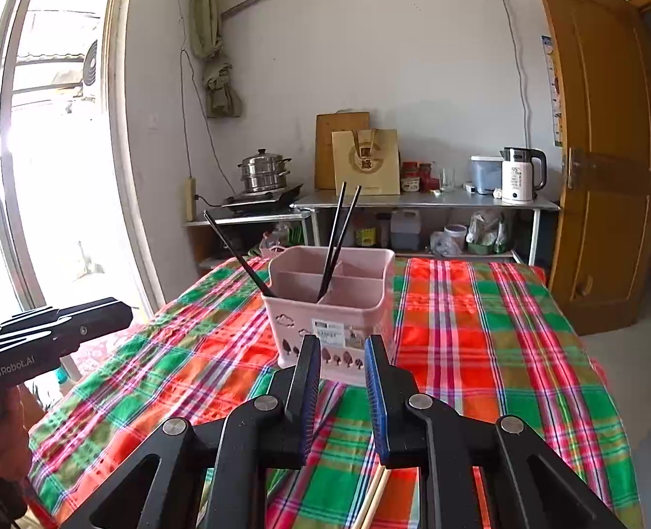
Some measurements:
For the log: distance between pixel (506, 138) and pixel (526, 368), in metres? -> Around 1.491 m, point to point.
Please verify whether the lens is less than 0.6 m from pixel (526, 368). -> yes
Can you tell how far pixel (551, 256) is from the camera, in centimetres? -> Somewhere near 111.1 cm.
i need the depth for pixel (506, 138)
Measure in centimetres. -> Estimated at 131.5 cm.
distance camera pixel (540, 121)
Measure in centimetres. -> Close to 120.9 cm.
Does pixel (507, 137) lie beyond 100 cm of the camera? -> yes
